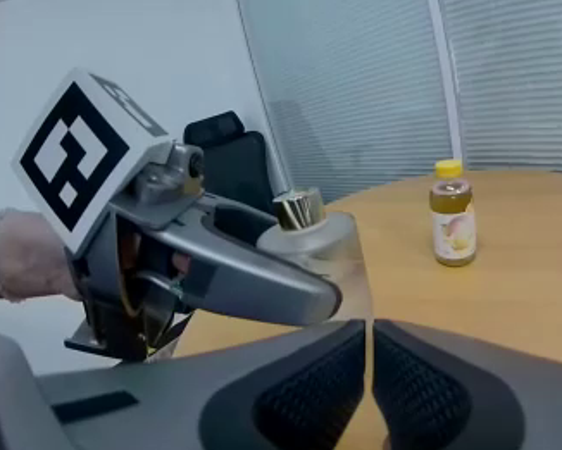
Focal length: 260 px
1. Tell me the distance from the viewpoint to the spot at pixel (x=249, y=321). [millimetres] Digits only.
439
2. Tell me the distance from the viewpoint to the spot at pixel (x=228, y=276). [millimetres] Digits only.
133
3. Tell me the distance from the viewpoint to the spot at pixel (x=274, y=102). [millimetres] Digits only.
1372
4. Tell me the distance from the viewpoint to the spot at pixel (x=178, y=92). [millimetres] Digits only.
1446
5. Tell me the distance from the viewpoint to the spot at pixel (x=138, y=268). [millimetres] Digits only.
155
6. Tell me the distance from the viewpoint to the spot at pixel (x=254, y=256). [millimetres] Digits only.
138
